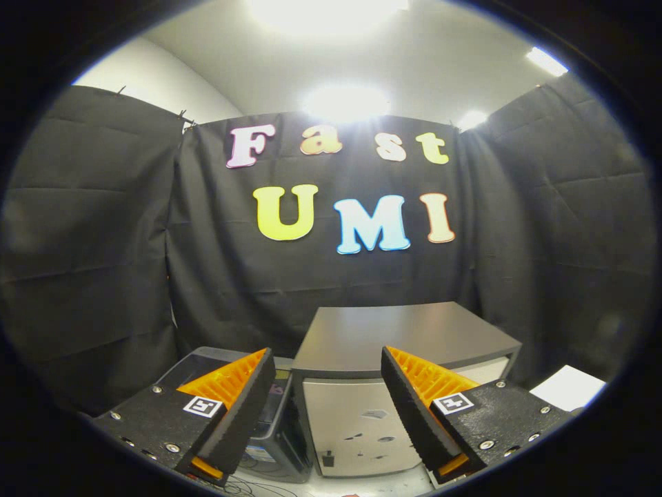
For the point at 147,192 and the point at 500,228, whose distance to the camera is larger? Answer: The point at 500,228.
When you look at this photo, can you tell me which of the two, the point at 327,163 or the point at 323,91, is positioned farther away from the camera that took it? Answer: The point at 323,91.
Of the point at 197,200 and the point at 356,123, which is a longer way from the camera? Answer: The point at 356,123.
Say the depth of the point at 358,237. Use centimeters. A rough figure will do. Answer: 106 cm.
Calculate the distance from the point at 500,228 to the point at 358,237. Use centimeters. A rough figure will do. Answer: 75 cm.
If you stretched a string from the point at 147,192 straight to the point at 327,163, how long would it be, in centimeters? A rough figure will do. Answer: 93 cm.
